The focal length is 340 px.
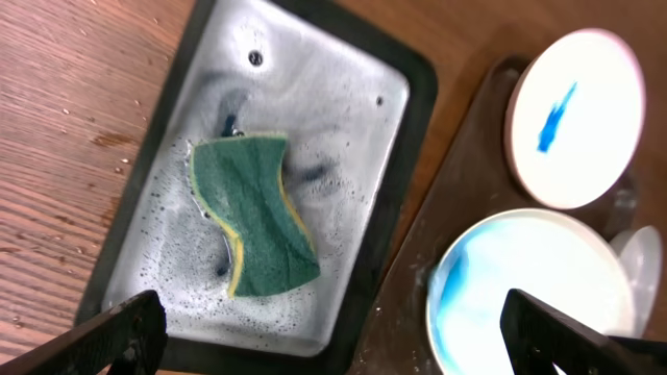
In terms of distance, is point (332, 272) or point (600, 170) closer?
point (332, 272)

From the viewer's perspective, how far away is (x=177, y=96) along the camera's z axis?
23.9 centimetres

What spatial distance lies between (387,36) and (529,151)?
20.5cm

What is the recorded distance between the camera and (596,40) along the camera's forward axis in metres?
0.365

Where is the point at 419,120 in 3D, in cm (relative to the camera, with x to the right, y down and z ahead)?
(7.5, -6.0, 30.0)

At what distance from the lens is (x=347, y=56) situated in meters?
0.285

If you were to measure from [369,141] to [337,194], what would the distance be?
0.055 m

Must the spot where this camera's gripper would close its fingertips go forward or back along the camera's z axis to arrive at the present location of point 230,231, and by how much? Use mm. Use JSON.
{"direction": "forward", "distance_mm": 147}

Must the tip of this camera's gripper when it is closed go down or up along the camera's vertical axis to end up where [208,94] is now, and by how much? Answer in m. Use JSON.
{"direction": "up", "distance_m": 0.102}

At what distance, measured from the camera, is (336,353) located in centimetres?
28.1

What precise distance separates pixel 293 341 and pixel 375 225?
117 mm

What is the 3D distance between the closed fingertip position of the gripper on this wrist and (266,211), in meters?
0.151

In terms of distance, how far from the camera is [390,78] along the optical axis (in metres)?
0.302

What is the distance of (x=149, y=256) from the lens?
9.25 inches

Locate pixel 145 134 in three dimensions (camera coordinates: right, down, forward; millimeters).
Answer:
(-130, -37, 231)

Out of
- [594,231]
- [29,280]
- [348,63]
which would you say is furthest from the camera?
[594,231]

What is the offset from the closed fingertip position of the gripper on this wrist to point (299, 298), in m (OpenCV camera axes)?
(-0.028, 0.056, 0.181)

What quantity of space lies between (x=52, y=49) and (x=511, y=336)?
288 millimetres

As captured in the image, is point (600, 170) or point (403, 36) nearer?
point (403, 36)

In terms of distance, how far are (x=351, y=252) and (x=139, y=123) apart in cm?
19.0

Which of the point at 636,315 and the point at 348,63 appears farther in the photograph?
the point at 636,315

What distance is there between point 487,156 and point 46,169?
37.1 centimetres

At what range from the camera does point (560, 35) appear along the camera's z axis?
0.390m

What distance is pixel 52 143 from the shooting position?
0.705ft

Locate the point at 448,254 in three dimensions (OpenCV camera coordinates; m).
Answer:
(0.109, 0.063, 0.323)

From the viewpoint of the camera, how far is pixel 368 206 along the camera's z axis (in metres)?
0.297

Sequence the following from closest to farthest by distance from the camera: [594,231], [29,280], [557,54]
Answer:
[29,280]
[557,54]
[594,231]
